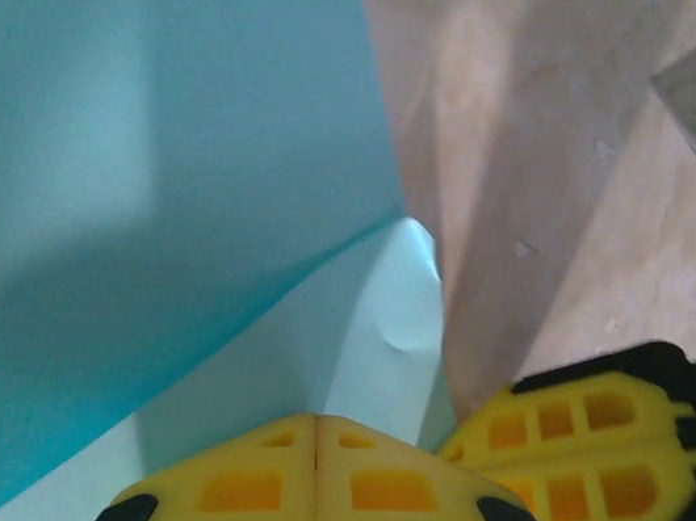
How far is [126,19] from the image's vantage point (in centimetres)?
6.7

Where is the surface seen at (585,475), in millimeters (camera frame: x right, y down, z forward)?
(47, 43, 106)

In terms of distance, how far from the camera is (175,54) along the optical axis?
0.239ft

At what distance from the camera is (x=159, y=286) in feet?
0.256

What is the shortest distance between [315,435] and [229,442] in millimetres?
14

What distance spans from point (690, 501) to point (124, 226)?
0.104m

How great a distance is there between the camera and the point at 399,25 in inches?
4.02

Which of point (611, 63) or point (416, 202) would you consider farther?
point (611, 63)

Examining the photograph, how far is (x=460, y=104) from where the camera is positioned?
11.9cm

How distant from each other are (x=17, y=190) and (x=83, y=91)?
0.016 meters

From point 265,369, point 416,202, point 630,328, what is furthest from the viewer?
point 630,328

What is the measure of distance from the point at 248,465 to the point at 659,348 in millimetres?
98

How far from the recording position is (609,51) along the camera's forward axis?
164 millimetres

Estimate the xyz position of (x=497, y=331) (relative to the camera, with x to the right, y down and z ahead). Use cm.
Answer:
(4.2, 2.0, 14.9)

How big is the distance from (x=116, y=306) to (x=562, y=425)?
0.103 meters

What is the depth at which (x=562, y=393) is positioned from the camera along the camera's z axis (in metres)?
0.126

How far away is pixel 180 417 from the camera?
0.083 meters

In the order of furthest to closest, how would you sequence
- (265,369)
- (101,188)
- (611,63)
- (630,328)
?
(630,328) > (611,63) > (265,369) > (101,188)

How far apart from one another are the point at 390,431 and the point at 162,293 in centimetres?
6.7

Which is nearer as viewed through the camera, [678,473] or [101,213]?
[101,213]

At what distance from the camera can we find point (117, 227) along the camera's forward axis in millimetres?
72

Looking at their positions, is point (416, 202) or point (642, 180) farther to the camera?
point (642, 180)

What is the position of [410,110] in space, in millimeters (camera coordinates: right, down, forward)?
(13, -31, 108)
